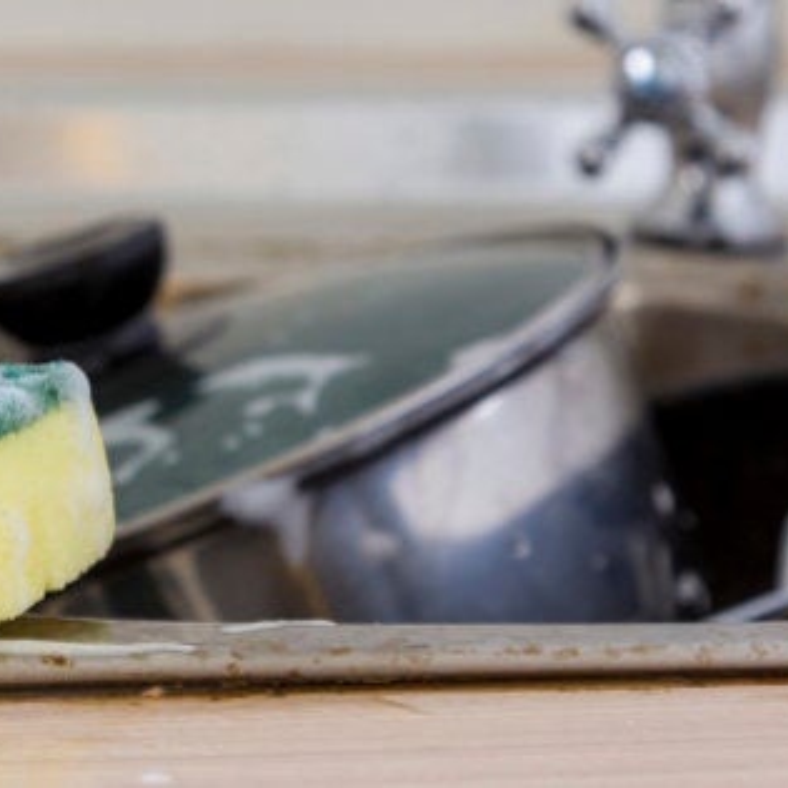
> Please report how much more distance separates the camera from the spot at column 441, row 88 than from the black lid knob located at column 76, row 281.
Something like 27.2 centimeters.
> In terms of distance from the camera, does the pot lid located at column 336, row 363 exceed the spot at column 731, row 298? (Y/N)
N.
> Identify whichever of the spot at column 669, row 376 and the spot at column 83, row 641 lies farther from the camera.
The spot at column 669, row 376 sits farther back.
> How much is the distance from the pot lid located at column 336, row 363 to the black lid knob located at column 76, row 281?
Around 6.6 centimeters.
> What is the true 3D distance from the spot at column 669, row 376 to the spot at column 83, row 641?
Looks like 39.3 centimeters.
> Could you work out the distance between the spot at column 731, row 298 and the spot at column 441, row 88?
About 18.1 centimeters, straight-line.
